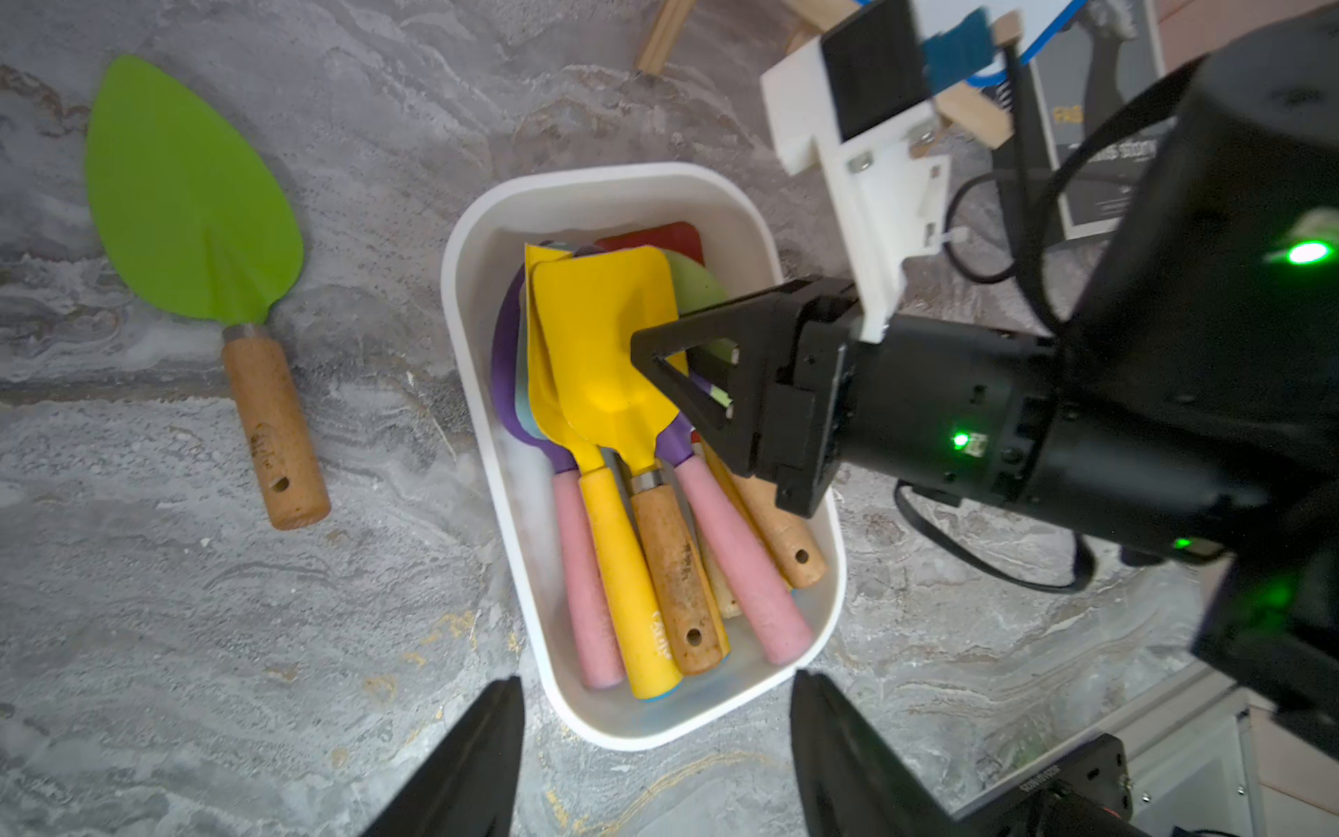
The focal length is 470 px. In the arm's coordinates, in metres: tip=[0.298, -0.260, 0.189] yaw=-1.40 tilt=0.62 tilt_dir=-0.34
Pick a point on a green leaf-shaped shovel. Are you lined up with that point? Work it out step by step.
Green leaf-shaped shovel: at (192, 216)
Spot straight below the gripper: (553, 548)
Gap right in the image: about -0.159 m
Gap up in the image: about 0.146 m
Image right, in the arm's axes = (cos(yaw), sin(yaw)) = (cos(-1.40), sin(-1.40)) = (0.170, -0.985)
Image up, in the arm's axes = (-sin(yaw), cos(yaw)) = (0.985, 0.170)
Move = gap right * image right + gap up * image up = -0.159 * (0.170, -0.985) + 0.146 * (0.985, 0.170) = (0.117, 0.181) m
Goal = tip + move = (0.298, -0.260) + (0.117, 0.181) = (0.415, -0.079) m
Distance to move = sqrt(0.117^2 + 0.181^2) = 0.216 m
Lined up (within 0.02 m)? 0.216 >= 0.02, so no
